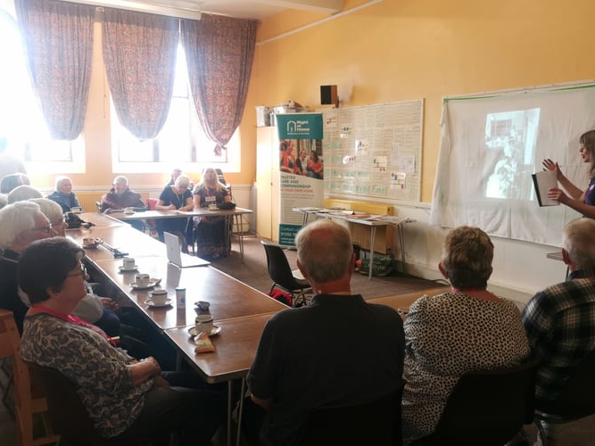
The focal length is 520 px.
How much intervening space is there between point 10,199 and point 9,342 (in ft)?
8.27

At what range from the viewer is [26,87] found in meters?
8.33

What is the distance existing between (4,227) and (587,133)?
12.1 ft

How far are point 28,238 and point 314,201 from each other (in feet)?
17.5

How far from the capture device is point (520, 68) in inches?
200

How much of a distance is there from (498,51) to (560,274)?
2312mm

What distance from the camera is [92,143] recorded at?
8.71 meters

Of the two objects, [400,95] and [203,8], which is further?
[203,8]

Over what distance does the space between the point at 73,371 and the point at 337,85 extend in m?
6.65

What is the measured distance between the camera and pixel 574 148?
4619 mm

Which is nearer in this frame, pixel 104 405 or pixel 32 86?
pixel 104 405

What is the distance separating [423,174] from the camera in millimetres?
6358

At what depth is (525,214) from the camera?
16.7 feet

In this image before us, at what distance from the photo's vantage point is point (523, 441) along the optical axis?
2036mm

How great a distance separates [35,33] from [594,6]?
7.47 meters

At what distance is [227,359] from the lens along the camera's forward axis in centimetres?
201

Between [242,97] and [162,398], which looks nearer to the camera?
[162,398]

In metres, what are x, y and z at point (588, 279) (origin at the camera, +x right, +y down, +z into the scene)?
(1.12, 0.22, 1.99)

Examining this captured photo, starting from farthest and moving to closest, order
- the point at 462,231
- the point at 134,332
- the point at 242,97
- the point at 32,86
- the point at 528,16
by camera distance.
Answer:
the point at 242,97 → the point at 32,86 → the point at 528,16 → the point at 134,332 → the point at 462,231

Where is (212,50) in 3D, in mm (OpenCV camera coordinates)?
(-1498, -3057, 9343)

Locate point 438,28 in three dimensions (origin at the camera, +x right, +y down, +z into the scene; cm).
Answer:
(161, -222, 595)

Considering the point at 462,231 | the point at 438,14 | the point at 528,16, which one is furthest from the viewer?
the point at 438,14

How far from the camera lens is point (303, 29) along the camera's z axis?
27.8 feet
